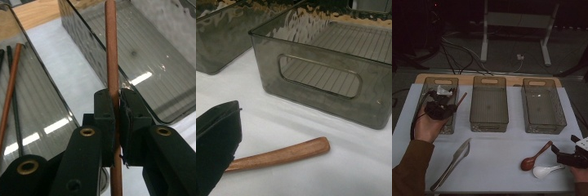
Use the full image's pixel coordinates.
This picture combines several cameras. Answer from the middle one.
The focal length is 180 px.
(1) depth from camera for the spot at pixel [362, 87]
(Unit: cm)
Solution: 15.1cm
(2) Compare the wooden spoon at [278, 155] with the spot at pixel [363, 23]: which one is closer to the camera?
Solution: the wooden spoon at [278, 155]
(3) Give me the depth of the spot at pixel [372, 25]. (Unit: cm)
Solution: 35.2cm
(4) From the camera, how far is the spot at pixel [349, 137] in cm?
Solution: 17.2cm
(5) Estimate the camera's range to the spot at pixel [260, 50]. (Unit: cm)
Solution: 18.4cm
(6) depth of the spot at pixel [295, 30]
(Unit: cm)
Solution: 26.1cm
